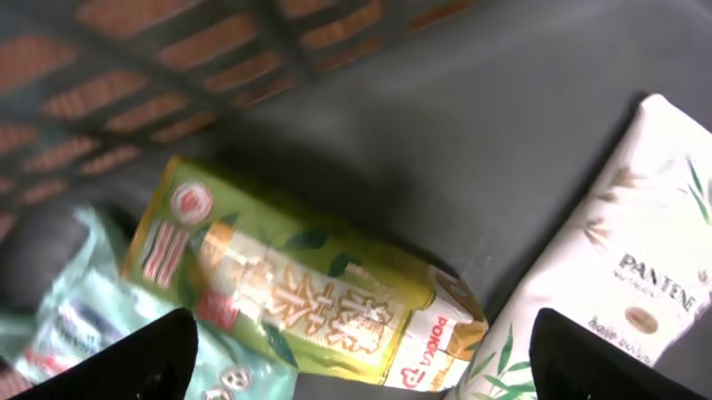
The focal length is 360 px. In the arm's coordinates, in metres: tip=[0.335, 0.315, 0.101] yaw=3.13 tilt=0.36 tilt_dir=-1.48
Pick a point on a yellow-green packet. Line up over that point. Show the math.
Yellow-green packet: pixel (323, 296)
Going straight down, the gripper lands at: (358, 283)
Gap right in the image ≈ -0.012 m
Gap up in the image ≈ -0.004 m
Image right, in the arm's axes = (cos(yaw), sin(yaw)) = (cos(3.13), sin(3.13)) = (-1.000, 0.012)
Image up, in the arm's axes = (-sin(yaw), cos(yaw)) = (-0.012, -1.000)
Move = gap right × image right + gap up × image up = -0.012 × (-1.000, 0.012) + (-0.004) × (-0.012, -1.000) = (0.012, 0.004) m
Goal = tip + move = (0.335, 0.315) + (0.012, 0.004) = (0.347, 0.319) m
Length of the move = √(0.012² + 0.004²) = 0.013 m
Lined up before moving (within 0.02 m)? 0.013 < 0.02, so yes
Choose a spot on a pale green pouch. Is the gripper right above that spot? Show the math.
Pale green pouch: pixel (95, 309)
Going straight down, the gripper lands at: (358, 283)
Gap right in the image ≈ -0.114 m
Gap up in the image ≈ -0.019 m
Image right, in the arm's axes = (cos(yaw), sin(yaw)) = (cos(3.13), sin(3.13)) = (-1.000, 0.012)
Image up, in the arm's axes = (-sin(yaw), cos(yaw)) = (-0.012, -1.000)
Move = gap right × image right + gap up × image up = -0.114 × (-1.000, 0.012) + (-0.019) × (-0.012, -1.000) = (0.114, 0.018) m
Goal = tip + move = (0.335, 0.315) + (0.114, 0.018) = (0.449, 0.333) m
Length of the move = √(0.114² + 0.018²) = 0.115 m
Lined up (within 0.02 m)? 0.115 ≥ 0.02, so no
